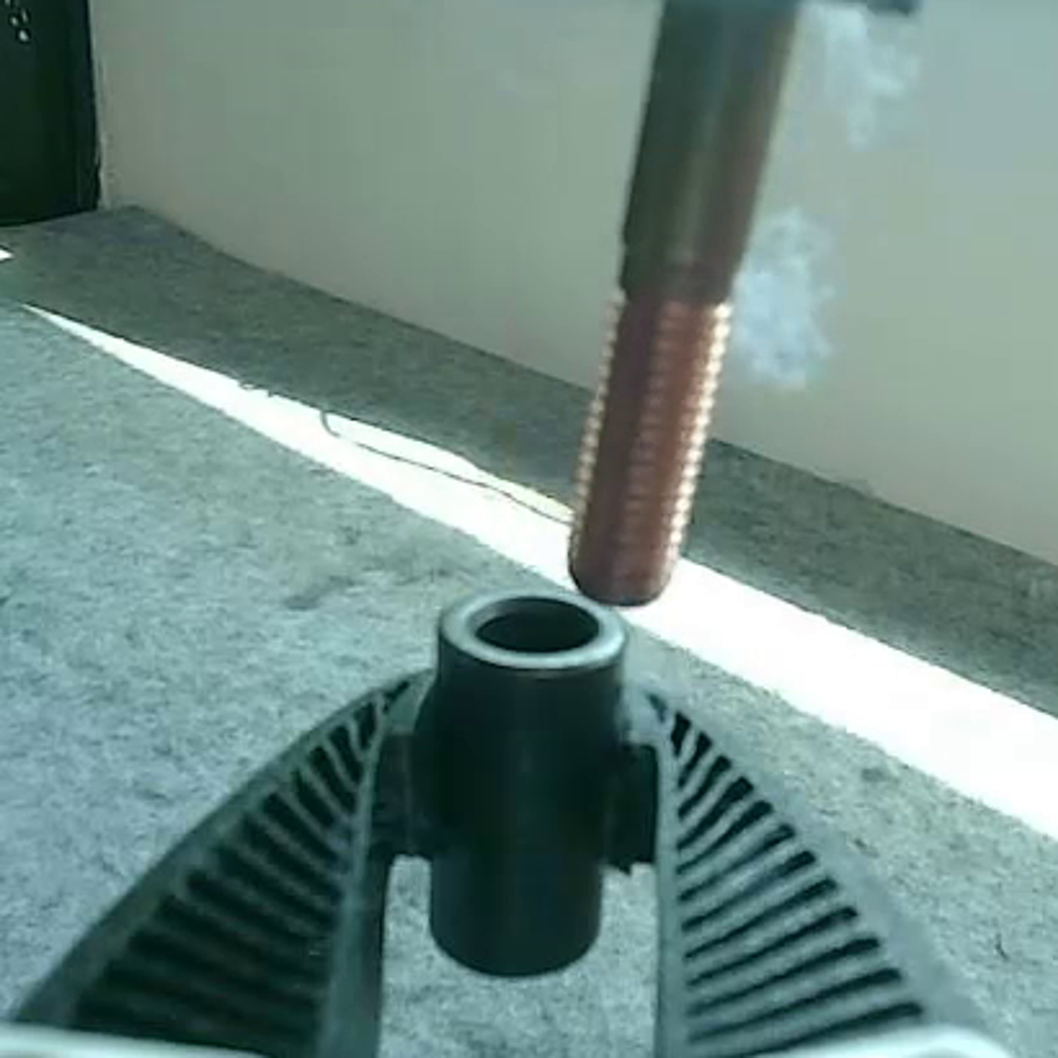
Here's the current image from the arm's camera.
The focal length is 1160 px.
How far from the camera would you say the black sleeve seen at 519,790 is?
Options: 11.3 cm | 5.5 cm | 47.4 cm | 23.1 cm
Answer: 11.3 cm
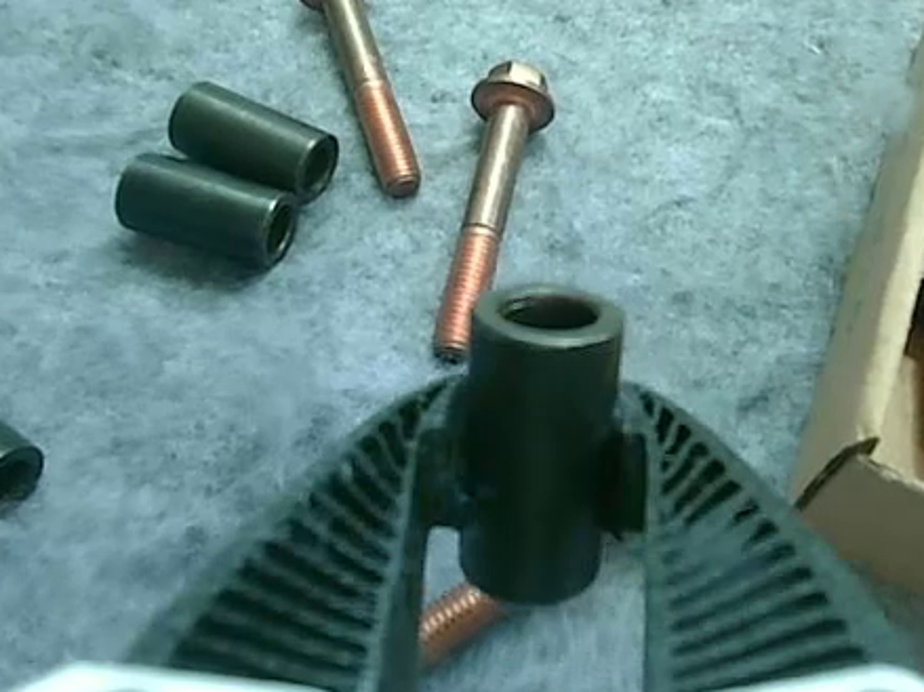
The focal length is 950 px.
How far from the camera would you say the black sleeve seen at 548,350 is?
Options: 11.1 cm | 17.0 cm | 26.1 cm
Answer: 11.1 cm
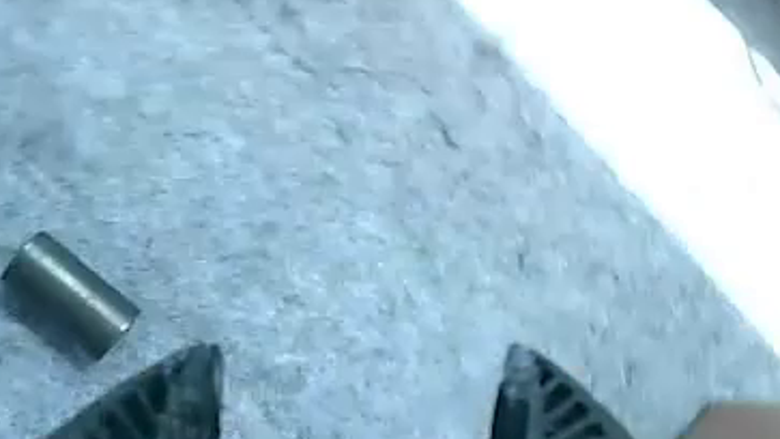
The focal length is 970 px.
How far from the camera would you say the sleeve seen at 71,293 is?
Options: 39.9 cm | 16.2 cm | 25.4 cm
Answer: 25.4 cm
